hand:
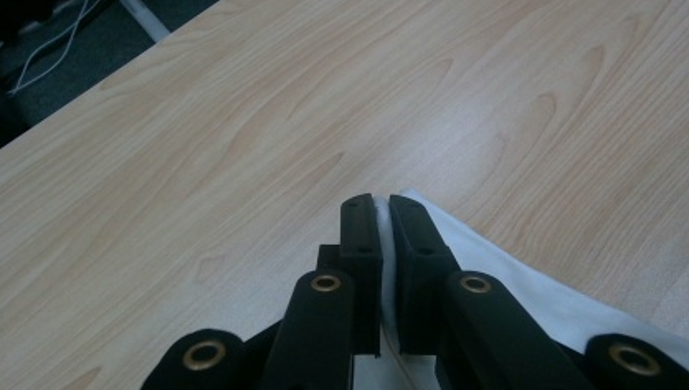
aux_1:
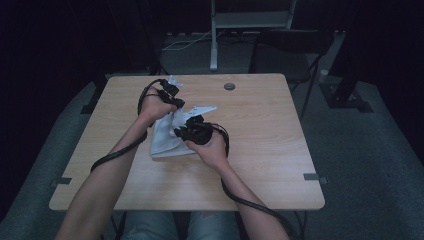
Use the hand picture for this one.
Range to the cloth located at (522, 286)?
0.166 m

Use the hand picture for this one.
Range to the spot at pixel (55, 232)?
0.228 m

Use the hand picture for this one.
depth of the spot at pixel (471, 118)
0.216 m

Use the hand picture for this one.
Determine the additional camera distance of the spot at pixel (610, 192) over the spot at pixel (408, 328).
0.107 m

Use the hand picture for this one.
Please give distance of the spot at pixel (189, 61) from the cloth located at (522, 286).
0.272 m

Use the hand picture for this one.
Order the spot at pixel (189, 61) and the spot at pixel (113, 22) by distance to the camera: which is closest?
The spot at pixel (189, 61)

